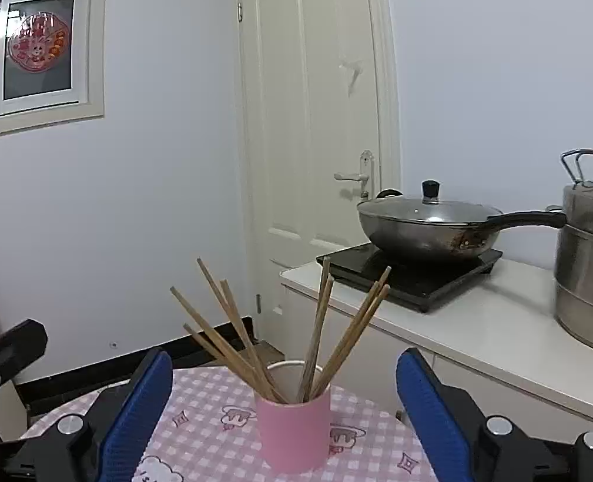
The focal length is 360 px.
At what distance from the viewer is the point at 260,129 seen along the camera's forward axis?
1.661 metres

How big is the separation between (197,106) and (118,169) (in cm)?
49.6

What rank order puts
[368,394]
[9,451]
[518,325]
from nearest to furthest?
[9,451] < [518,325] < [368,394]

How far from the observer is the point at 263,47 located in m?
1.514

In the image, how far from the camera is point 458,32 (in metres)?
0.803

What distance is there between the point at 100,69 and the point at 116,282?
1.017 m

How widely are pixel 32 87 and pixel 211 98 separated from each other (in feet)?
2.972

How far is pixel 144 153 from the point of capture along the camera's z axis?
1561mm

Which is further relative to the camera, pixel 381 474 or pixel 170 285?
pixel 170 285

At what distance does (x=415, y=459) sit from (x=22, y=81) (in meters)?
1.923

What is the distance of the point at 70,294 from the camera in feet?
4.748

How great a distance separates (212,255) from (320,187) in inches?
29.73

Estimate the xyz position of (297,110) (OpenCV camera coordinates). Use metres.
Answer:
(0.008, -0.532, 1.416)

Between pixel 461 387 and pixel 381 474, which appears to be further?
pixel 461 387

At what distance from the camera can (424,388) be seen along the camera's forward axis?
100mm

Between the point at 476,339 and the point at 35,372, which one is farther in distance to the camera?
the point at 35,372

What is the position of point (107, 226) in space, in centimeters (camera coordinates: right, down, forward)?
(-86.8, -7.4, 151.6)

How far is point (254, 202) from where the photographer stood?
71.60 inches

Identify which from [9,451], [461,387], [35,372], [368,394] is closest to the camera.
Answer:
[9,451]

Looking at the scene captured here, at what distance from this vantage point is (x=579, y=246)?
43.7cm

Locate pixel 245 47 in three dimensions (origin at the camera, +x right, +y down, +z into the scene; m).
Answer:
(-0.242, -0.966, 1.619)

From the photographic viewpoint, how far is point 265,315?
1.933 metres

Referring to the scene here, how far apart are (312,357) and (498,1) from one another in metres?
0.958
